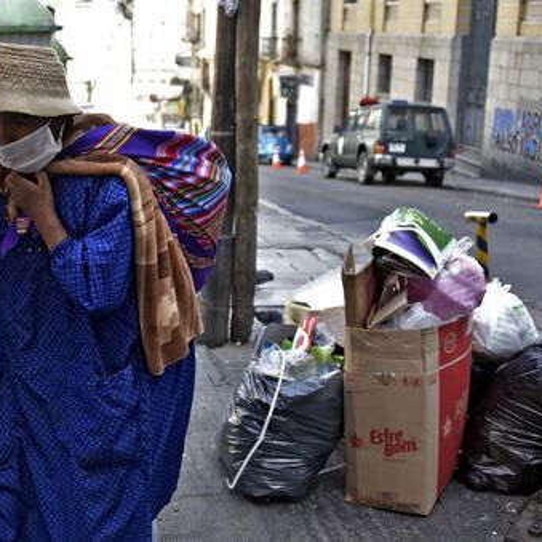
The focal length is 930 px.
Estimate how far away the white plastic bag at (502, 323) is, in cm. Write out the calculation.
Edges: (496, 278), (496, 358)
True span ~ 35.6 cm
Apparent span = 358 - 278 = 80 px
Depth = focal length * true span / apparent span = 930 * 35.6 / 80 = 413.9 cm
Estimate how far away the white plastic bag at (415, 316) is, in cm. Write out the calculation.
Edges: (389, 324), (442, 322)
True span ~ 20.4 cm
Apparent span = sqrt((442 - 389)**2 + (324 - 322)**2) = 53 px
Depth = focal length * true span / apparent span = 930 * 20.4 / 53 = 358.0 cm
